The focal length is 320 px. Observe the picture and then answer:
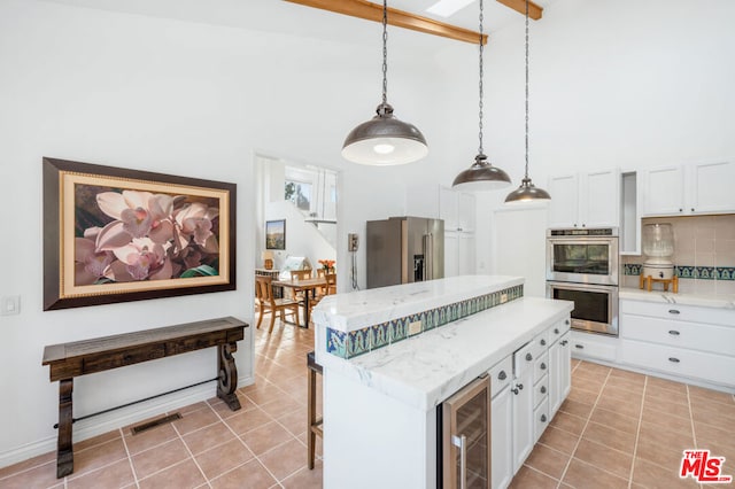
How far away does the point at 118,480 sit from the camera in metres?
2.02

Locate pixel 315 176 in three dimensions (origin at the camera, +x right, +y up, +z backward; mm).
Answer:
(-1305, 1707, -8016)

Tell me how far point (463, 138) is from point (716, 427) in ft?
15.4

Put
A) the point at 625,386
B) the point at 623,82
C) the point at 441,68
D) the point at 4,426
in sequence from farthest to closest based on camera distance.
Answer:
the point at 441,68 > the point at 623,82 > the point at 625,386 > the point at 4,426

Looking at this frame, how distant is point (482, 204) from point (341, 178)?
269 centimetres

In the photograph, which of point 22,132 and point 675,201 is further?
point 675,201

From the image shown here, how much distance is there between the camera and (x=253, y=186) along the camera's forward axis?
10.8 feet

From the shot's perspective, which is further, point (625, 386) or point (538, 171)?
point (538, 171)

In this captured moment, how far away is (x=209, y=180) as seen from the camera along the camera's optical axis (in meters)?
2.98

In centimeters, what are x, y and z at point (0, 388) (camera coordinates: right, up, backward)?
(-247, -97, -216)

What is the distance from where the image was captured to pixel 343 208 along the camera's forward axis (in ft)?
13.6

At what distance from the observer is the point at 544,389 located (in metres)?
2.31

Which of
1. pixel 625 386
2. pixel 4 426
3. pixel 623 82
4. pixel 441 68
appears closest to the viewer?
pixel 4 426

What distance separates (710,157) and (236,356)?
5.40m

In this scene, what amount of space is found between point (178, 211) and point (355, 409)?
2309 millimetres

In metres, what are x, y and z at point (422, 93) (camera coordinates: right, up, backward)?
(0.88, 2.44, -5.18)

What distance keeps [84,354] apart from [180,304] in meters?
0.77

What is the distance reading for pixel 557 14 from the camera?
4598mm

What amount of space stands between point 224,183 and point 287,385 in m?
2.13

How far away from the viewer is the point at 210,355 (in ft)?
10.1

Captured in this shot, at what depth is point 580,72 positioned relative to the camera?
174 inches

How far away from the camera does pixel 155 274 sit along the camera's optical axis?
2.71 m

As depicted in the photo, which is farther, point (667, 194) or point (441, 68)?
point (441, 68)
